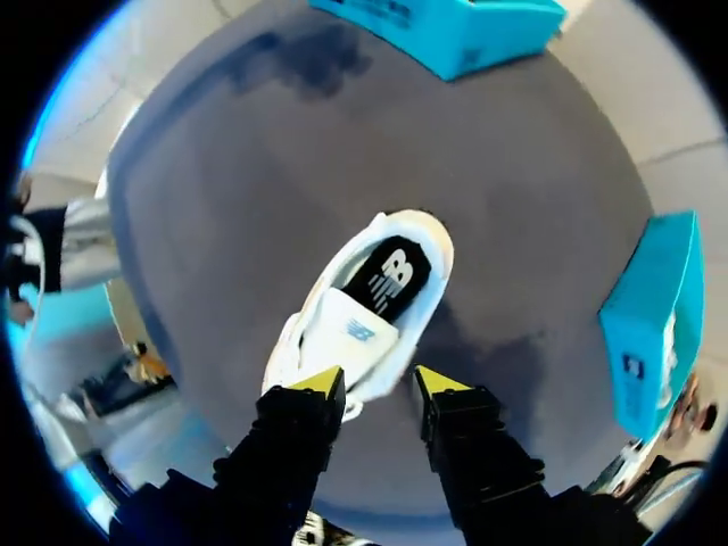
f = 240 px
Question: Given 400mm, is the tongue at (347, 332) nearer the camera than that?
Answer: Yes.

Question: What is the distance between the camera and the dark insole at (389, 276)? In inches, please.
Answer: It's about 9in away.

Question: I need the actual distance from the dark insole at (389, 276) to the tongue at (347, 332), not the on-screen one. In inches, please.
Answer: Best guess: 3in.

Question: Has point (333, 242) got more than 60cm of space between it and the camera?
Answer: No.

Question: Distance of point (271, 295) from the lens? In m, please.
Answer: It's roughly 0.27m from the lens.

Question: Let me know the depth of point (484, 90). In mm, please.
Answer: Close to 235mm.

